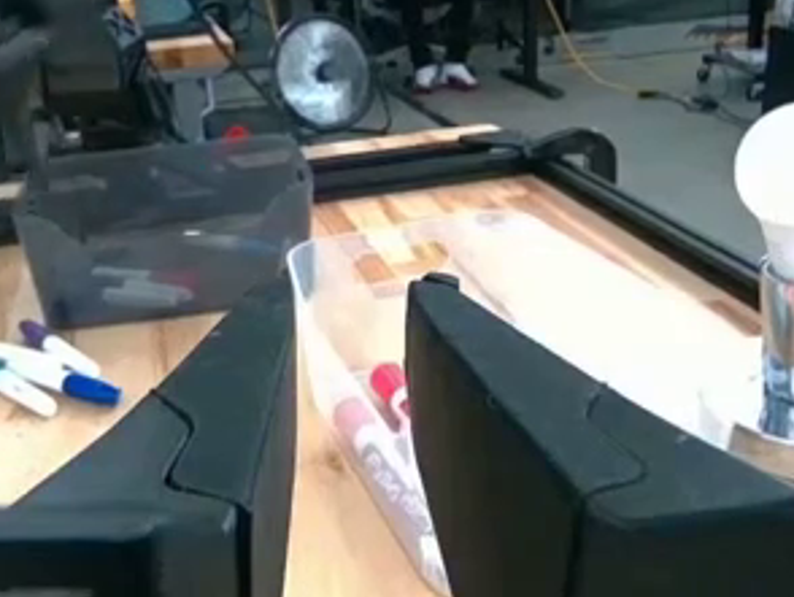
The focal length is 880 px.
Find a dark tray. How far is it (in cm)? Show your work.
Location: (157, 230)
Edge pixels: (23, 248), (309, 211)
Apparent size = √((309 - 23)² + (248 - 211)²) = 288 px
Real size ≈ 18.0 cm
Depth = focal length × real size / apparent size = 880 × 18.0 / 288 = 55.0 cm
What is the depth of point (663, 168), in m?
3.110
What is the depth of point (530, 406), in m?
0.072
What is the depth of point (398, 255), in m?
0.651
